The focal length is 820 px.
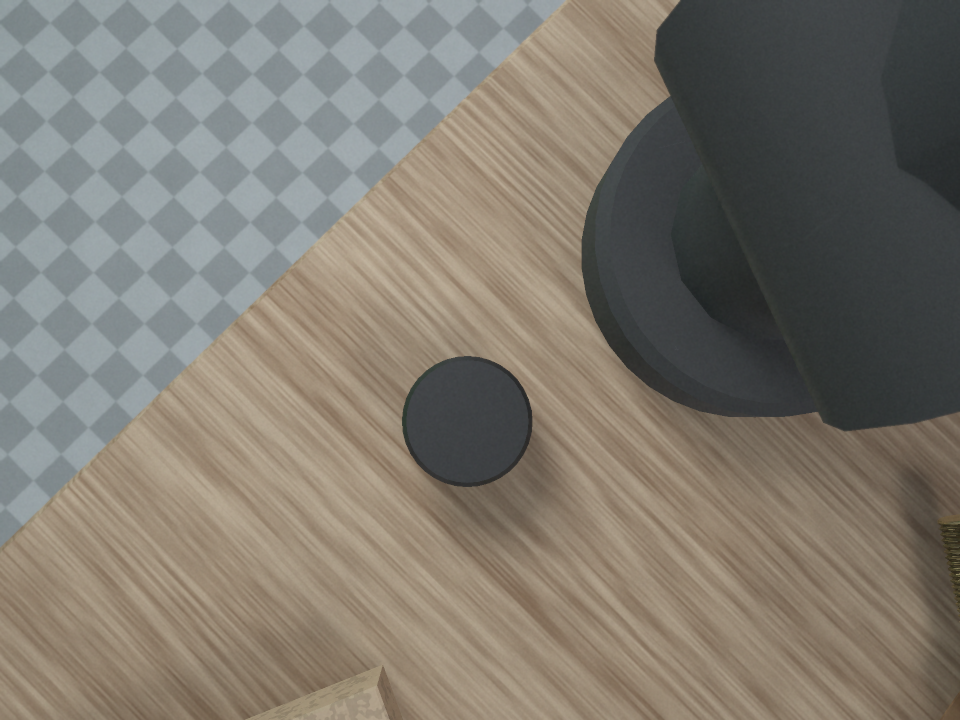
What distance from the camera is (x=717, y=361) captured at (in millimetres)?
247

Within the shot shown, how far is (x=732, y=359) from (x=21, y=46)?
94.7 centimetres

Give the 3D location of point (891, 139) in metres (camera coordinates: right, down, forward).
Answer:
(0.068, -0.037, 0.136)

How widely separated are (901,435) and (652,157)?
0.132 metres

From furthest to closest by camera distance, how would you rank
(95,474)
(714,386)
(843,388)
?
(95,474), (714,386), (843,388)

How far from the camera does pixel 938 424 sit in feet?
0.929

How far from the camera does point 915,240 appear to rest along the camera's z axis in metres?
0.138

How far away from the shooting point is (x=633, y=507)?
0.910 ft

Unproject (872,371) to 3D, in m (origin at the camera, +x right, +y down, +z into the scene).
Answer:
(0.072, 0.002, 0.150)

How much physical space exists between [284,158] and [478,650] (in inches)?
29.25

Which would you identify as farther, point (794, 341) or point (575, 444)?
point (575, 444)

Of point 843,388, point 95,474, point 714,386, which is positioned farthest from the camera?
point 95,474

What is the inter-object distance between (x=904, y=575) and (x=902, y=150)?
19.5cm

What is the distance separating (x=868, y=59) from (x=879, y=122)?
0.034ft

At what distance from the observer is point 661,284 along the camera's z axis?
0.248 m

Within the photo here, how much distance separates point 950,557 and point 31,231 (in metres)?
0.918

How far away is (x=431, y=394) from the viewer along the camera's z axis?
253 millimetres

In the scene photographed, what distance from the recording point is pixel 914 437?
0.927 feet

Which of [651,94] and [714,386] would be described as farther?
[651,94]

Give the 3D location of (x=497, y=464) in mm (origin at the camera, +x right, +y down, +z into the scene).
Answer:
(5, 32, 252)

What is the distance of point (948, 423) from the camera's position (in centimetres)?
28.3

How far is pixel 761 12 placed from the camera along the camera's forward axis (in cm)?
14.5
